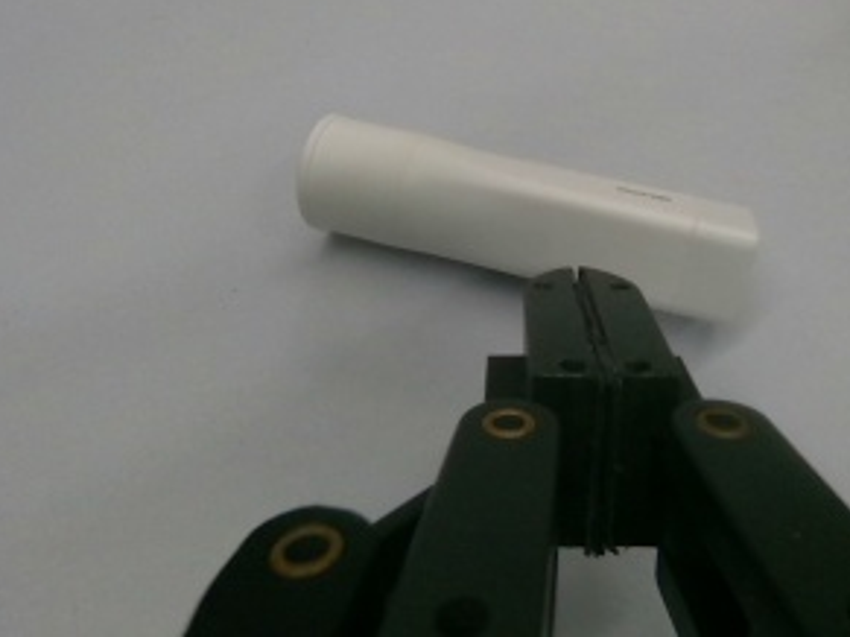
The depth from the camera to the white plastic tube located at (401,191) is 13 cm.
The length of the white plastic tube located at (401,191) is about 9 cm.
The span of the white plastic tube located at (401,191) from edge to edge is 2 cm.
